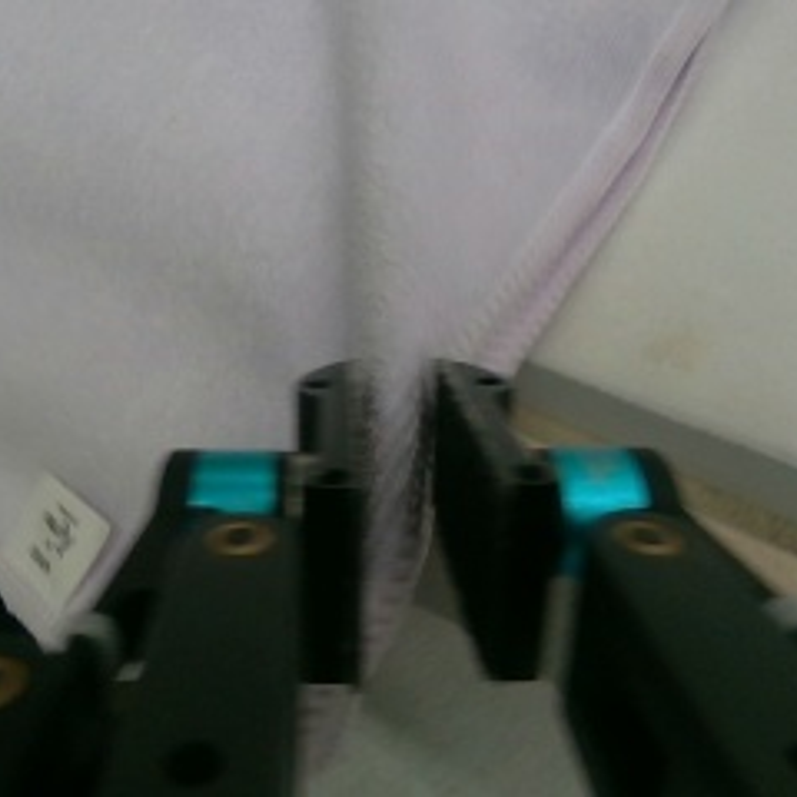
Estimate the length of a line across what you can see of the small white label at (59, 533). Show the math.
True size ≈ 2.0 cm
Endpoints: (29, 579), (80, 502)
Size in pixels = √((80 − 29)² + (579 − 502)²) = 92 px
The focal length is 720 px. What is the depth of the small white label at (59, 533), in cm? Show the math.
Distance = focal length × true size / size in pixels = 720 × 2.0 / 92 = 15.7 cm
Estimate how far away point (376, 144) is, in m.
0.137
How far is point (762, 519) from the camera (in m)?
0.121
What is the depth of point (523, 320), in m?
0.118
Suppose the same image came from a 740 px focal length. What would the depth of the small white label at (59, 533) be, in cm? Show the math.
Distance = focal length × true size / size in pixels = 740 × 2.0 / 92 = 16.1 cm
